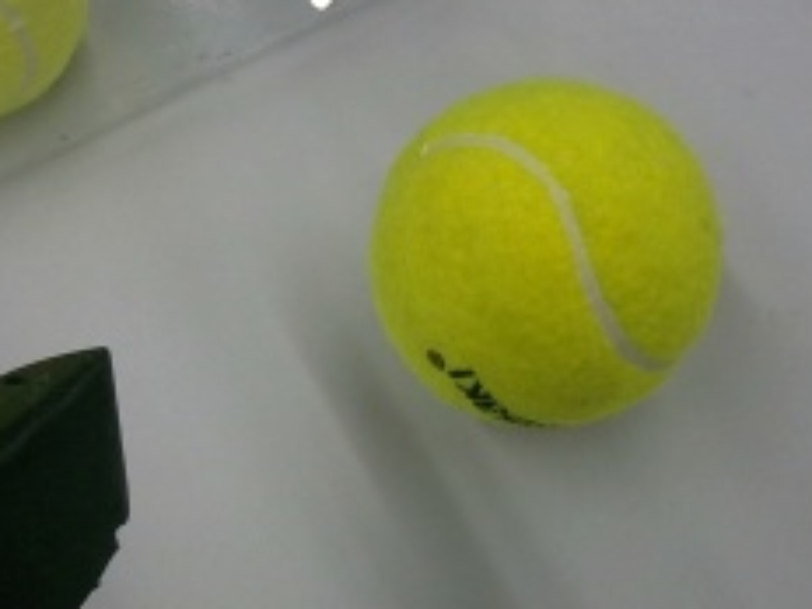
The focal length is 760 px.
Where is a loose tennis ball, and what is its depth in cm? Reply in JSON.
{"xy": [544, 253], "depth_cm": 11.9}
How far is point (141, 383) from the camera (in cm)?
17.5
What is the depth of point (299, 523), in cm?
16.5
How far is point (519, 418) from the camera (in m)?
0.137
